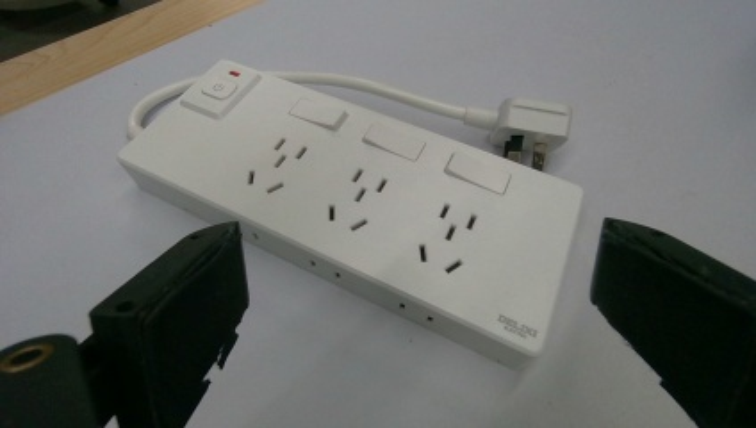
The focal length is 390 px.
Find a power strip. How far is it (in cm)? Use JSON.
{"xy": [357, 205], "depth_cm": 17.5}
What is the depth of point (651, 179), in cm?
21.5
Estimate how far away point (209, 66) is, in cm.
26.2
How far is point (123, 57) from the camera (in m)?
0.302
